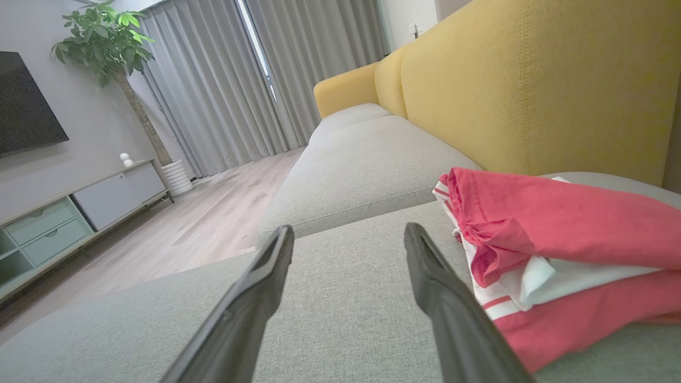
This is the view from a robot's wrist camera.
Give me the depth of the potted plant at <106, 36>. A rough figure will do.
255 centimetres.
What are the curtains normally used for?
They are used to cover a window and block light or give privacy.
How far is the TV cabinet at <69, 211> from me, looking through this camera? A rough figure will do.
188 centimetres.
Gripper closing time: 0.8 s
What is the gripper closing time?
The gripper closing time is 0.8 s.
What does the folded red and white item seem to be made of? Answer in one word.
Fabric
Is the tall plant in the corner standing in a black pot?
No, the pot is white.
